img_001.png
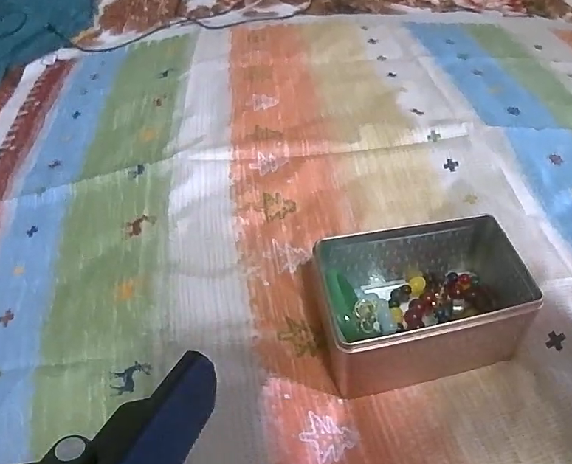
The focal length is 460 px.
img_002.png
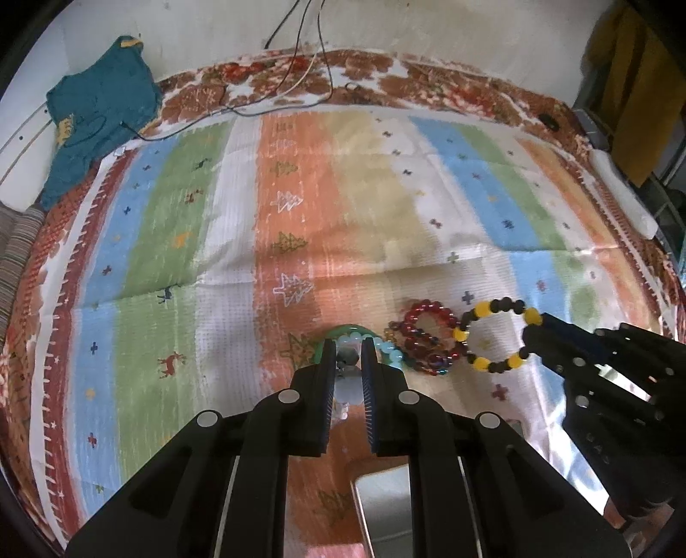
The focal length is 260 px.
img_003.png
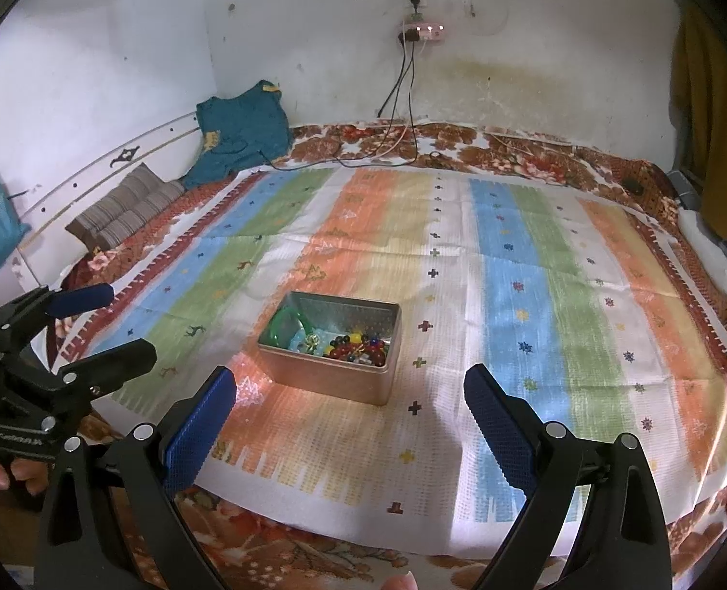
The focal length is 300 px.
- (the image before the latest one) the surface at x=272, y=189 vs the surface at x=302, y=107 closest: The surface at x=272, y=189
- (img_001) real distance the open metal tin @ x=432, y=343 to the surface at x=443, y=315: 7.1 cm
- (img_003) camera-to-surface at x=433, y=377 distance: 31.4 cm
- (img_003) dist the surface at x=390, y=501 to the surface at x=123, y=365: 23.2 cm
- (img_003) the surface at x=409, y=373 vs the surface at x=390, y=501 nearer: The surface at x=390, y=501
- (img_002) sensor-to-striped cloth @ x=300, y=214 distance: 32.4 cm
